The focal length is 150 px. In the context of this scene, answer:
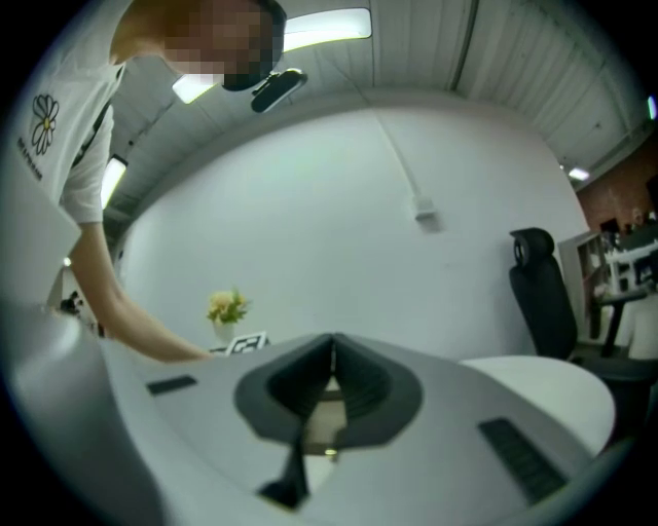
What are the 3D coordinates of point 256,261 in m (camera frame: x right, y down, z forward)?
(-0.360, 0.010, 0.687)

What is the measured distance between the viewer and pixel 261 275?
66.8 centimetres

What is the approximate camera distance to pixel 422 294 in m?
0.55

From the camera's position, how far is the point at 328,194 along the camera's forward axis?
27.47 inches

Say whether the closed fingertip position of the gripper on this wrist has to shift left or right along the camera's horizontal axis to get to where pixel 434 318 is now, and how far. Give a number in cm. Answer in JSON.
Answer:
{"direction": "right", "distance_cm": 40.4}

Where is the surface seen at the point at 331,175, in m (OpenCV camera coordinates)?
(-0.007, -0.422, 0.719)

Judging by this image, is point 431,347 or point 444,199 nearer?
point 431,347

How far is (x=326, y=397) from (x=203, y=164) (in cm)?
172.8

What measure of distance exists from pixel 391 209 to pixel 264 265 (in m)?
0.62

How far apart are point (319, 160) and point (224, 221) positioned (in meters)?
0.63

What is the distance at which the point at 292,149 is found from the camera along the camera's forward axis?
0.81 meters

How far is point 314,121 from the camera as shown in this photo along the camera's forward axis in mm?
842

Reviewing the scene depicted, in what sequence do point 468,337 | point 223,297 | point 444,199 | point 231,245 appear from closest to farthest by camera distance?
point 223,297 < point 468,337 < point 444,199 < point 231,245

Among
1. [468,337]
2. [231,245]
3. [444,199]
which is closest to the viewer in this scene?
[468,337]

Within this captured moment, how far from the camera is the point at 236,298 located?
44.7 centimetres

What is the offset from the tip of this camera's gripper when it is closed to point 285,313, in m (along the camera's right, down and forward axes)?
(-0.194, 0.177, 0.511)

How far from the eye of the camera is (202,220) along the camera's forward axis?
2.678 feet

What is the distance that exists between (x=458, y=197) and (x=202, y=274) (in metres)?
1.41

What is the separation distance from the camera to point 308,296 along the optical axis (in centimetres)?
61.8

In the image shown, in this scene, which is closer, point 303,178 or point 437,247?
point 437,247

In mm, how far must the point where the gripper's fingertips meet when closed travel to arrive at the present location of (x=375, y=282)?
514

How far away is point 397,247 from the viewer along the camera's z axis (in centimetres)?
60.3

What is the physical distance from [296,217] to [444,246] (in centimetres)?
66.9

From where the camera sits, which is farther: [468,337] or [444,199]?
[444,199]

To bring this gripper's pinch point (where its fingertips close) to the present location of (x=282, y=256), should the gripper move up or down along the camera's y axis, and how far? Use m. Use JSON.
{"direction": "up", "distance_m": 0.067}

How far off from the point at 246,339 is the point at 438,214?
2.634 ft

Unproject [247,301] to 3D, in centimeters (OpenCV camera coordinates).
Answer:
(-29.9, 14.7, 49.0)
